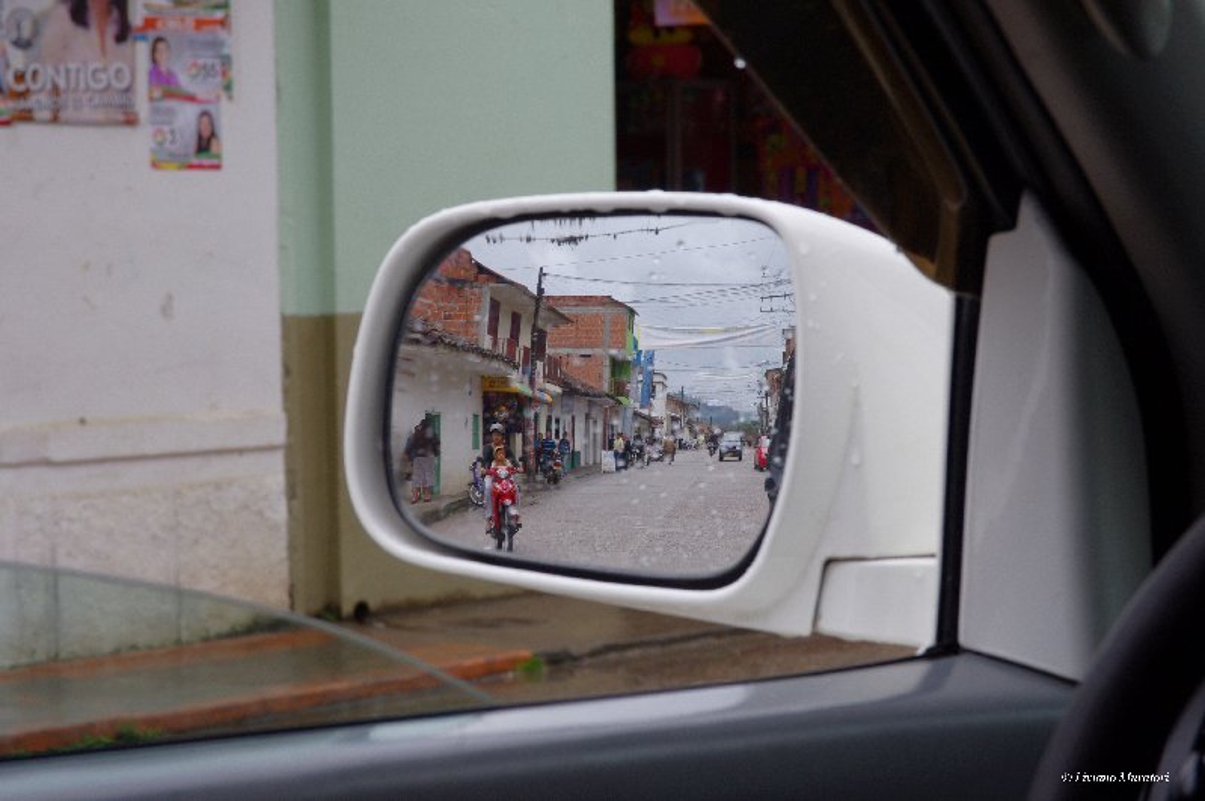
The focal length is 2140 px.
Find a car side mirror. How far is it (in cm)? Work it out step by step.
Location: (653, 405)
Opposite edges: (355, 373), (943, 436)
Span in the image = √((943 − 355)² + (436 − 373)²) = 591 px
Physical span ≈ 22.8 cm
Distance from the camera = focal length × physical span / span in the image = 2140 × 22.8 / 591 = 82.6 cm
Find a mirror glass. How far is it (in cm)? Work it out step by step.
Location: (597, 392)
Opposite edges: (389, 450), (794, 338)
Span in the image = √((794 − 389)² + (450 − 338)²) = 420 px
Physical span ≈ 16.2 cm
Distance from the camera = focal length × physical span / span in the image = 2140 × 16.2 / 420 = 82.5 cm
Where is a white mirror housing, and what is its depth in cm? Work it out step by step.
Location: (833, 445)
Opposite edges: (353, 359), (941, 468)
Span in the image = √((941 − 353)² + (468 − 359)²) = 598 px
Physical span ≈ 22.8 cm
Distance from the camera = focal length × physical span / span in the image = 2140 × 22.8 / 598 = 81.6 cm
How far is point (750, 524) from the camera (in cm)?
80.6
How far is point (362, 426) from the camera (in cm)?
93.2
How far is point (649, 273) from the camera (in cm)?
82.5
